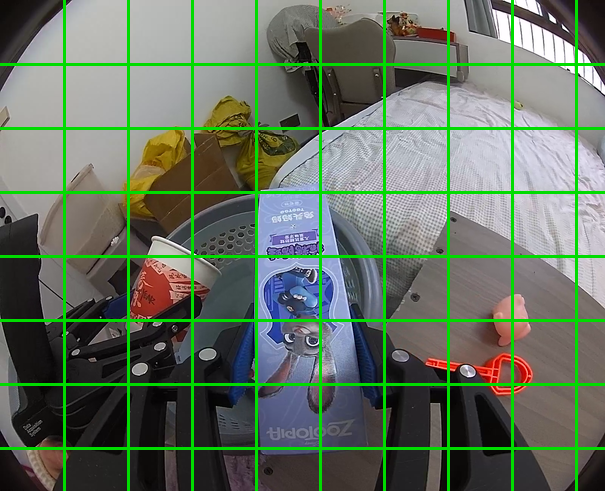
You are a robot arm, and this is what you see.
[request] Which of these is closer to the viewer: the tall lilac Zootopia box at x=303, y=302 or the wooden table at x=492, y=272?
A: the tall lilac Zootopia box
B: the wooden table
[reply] A: the tall lilac Zootopia box
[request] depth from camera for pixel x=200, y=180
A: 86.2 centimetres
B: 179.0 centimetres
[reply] A: 86.2 centimetres
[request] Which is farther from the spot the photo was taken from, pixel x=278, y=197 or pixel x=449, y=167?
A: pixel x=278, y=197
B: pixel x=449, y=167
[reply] B: pixel x=449, y=167
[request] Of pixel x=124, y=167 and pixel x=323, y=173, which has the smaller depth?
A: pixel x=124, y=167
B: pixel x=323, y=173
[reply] B: pixel x=323, y=173
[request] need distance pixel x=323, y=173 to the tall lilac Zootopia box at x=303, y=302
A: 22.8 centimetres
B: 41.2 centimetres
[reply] B: 41.2 centimetres
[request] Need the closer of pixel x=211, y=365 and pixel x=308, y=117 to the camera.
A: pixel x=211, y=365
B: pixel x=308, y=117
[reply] A: pixel x=211, y=365
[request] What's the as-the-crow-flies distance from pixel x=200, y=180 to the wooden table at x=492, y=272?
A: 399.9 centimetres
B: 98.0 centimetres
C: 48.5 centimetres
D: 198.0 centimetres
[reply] B: 98.0 centimetres
